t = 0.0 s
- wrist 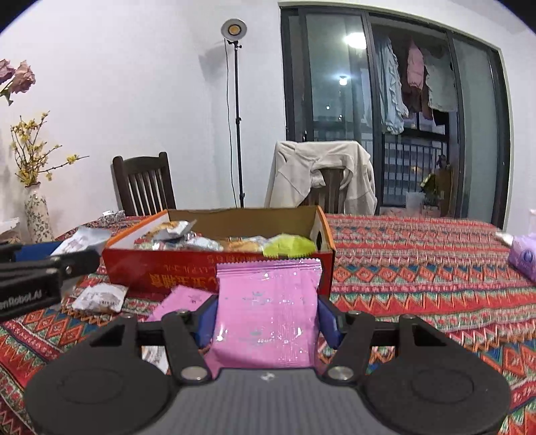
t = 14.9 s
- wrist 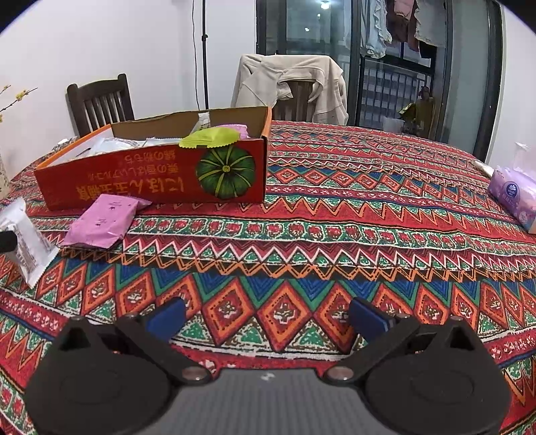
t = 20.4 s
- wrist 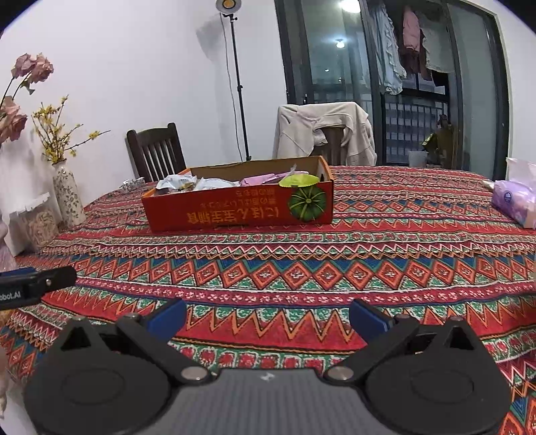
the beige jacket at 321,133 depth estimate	118.9 centimetres.
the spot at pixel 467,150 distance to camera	173.3 centimetres.
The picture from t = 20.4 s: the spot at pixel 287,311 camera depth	22.9 centimetres.
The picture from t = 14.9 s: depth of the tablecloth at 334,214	24.4 centimetres.
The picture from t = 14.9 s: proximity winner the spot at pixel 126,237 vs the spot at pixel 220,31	The spot at pixel 126,237.
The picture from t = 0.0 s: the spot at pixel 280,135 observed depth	184.1 centimetres.
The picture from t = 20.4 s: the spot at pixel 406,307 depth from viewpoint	20.8 centimetres.
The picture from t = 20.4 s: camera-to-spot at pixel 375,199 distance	46.5 centimetres.
